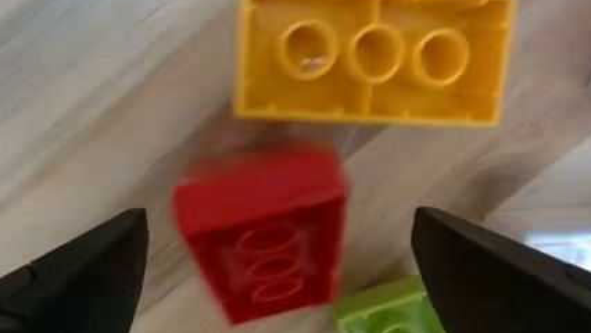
[request] Estimate depth: point x=100, y=103.
[A] 38.0 centimetres
[B] 17.1 centimetres
[C] 25.5 centimetres
[D] 11.5 centimetres
[reply] [D] 11.5 centimetres
[request] Estimate depth: the small red plastic brick at x=262, y=235.
[A] 9.5 centimetres
[B] 15.1 centimetres
[C] 6.0 centimetres
[D] 3.8 centimetres
[reply] [A] 9.5 centimetres
[request] Estimate depth: the yellow brick at x=376, y=47.
[A] 10.5 centimetres
[B] 6.6 centimetres
[reply] [A] 10.5 centimetres
[request] Estimate depth: point x=429, y=251.
[A] 5.5 centimetres
[B] 2.9 centimetres
[C] 1.5 centimetres
[D] 10.4 centimetres
[reply] [D] 10.4 centimetres
[request] Estimate depth: point x=68, y=226.
[A] 35.2 centimetres
[B] 17.2 centimetres
[C] 24.6 centimetres
[D] 12.0 centimetres
[reply] [D] 12.0 centimetres
[request] Estimate depth: point x=357, y=217.
[A] 7.0 centimetres
[B] 1.8 centimetres
[C] 13.7 centimetres
[D] 3.6 centimetres
[reply] [C] 13.7 centimetres
[request] What depth would a depth sensor at the camera report for point x=70, y=224?
[A] 2.6 centimetres
[B] 12.0 centimetres
[C] 5.6 centimetres
[D] 1.2 centimetres
[reply] [B] 12.0 centimetres
